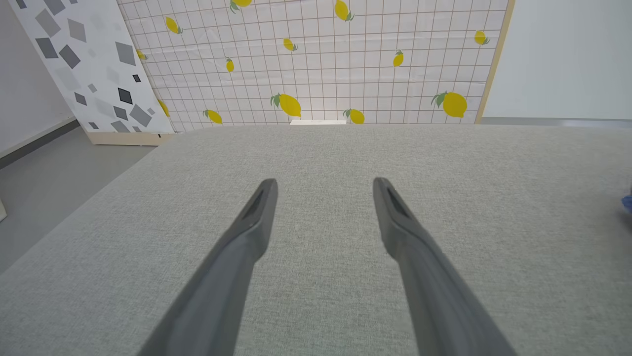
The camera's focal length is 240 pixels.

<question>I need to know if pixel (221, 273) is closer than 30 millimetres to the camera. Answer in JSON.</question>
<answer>{"value": false}</answer>
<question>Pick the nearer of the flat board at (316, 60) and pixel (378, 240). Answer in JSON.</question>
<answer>{"value": "pixel (378, 240)"}</answer>
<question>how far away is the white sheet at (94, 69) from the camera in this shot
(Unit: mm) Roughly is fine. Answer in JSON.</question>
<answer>{"value_mm": 995}</answer>
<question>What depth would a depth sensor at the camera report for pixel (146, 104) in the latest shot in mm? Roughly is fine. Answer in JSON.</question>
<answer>{"value_mm": 1060}</answer>
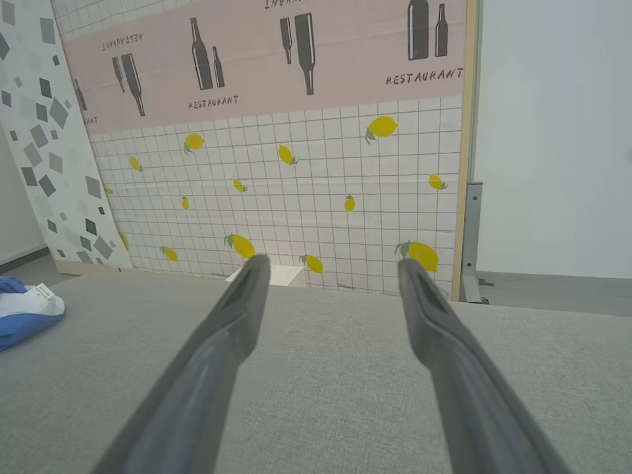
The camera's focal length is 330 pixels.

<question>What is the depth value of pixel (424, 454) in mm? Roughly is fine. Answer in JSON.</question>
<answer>{"value_mm": 229}</answer>
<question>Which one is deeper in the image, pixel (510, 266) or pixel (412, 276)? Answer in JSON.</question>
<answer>{"value": "pixel (510, 266)"}</answer>
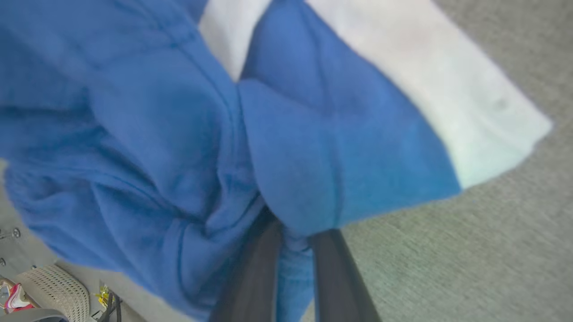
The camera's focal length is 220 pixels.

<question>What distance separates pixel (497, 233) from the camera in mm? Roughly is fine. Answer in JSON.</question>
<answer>{"value_mm": 83}</answer>
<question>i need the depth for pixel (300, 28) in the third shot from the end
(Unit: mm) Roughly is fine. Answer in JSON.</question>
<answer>{"value_mm": 777}</answer>
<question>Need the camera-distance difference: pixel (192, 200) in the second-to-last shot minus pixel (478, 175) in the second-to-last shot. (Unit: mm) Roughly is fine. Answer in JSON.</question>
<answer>{"value_mm": 188}</answer>
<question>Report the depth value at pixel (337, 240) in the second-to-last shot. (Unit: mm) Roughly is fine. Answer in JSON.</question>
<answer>{"value_mm": 981}</answer>
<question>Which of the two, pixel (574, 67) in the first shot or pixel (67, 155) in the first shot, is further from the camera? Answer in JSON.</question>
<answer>{"value": "pixel (67, 155) in the first shot"}</answer>
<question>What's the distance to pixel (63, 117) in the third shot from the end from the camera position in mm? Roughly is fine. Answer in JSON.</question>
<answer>{"value_mm": 1456}</answer>
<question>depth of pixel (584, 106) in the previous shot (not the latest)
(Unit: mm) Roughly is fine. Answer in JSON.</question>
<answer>{"value_mm": 790}</answer>
